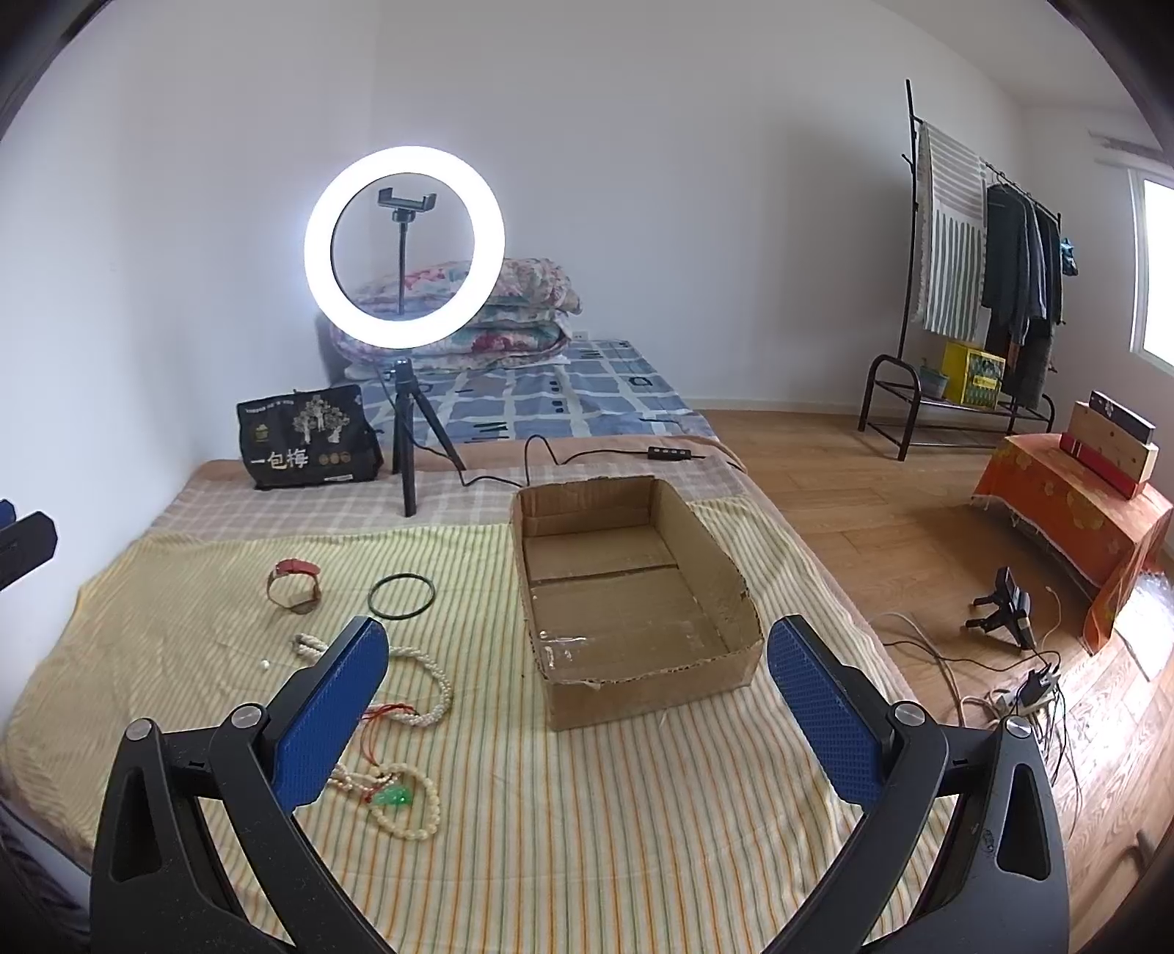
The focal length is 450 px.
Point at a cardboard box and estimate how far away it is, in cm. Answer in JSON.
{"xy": [642, 614], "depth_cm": 39.4}
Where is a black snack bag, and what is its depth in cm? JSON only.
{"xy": [303, 439], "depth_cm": 59.4}
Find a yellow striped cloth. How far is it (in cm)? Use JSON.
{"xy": [674, 829], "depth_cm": 22.2}
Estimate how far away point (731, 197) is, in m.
1.46
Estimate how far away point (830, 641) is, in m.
0.35
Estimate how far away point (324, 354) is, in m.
1.18
